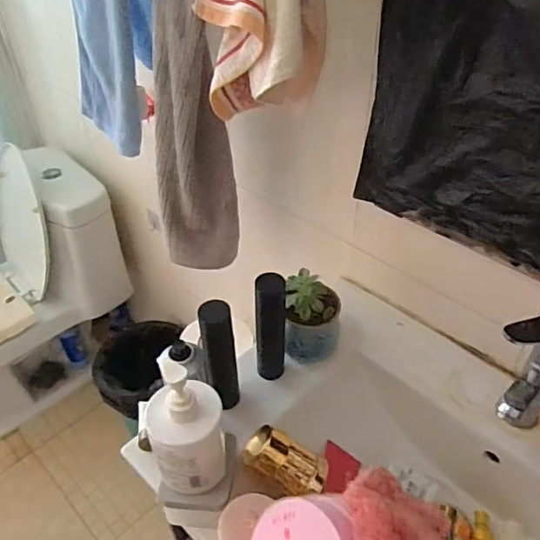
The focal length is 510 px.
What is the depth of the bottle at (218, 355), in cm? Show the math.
Endpoints: (211, 300), (227, 410)
Actual span ≈ 14.5 cm
Span in pixels = √((227 - 211)² + (410 - 300)²) = 111 px
Depth = focal length × actual span / span in pixels = 510 × 14.5 / 111 = 66.6 cm
